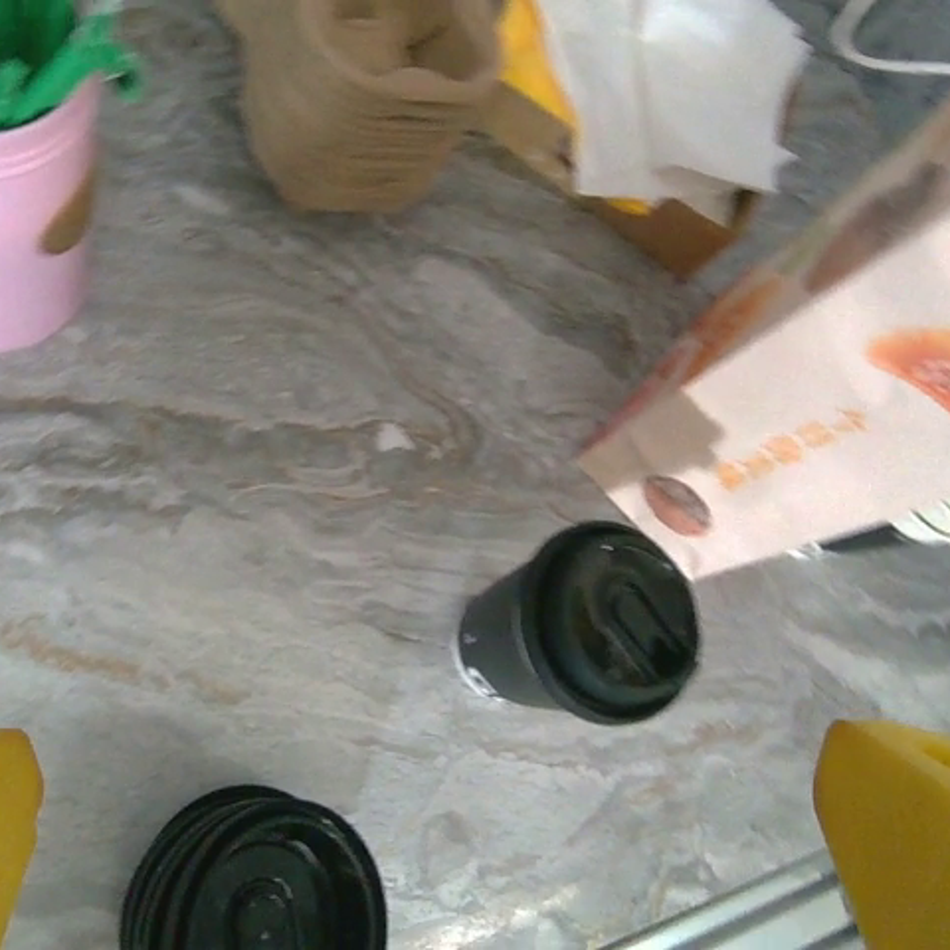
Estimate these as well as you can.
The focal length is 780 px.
Q1. Suppose the gripper picks items starting from the bottom of the frame and working up. Which of the round black plastic lid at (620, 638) or the brown pulp cup carrier does it pick second?
A1. The brown pulp cup carrier

Q2. In standard image coordinates, where y grows downward, which of the brown pulp cup carrier or the round black plastic lid has the smaller y value?
A2. The brown pulp cup carrier

Q3. Making a two-panel strip of the brown pulp cup carrier and the round black plastic lid arranged as they are in the photo, which panel goes on the left, the brown pulp cup carrier or the round black plastic lid?
A3. The brown pulp cup carrier

Q4. Going left to right through the image, is the round black plastic lid the first of the round black plastic lid and the brown pulp cup carrier you would count?
A4. No

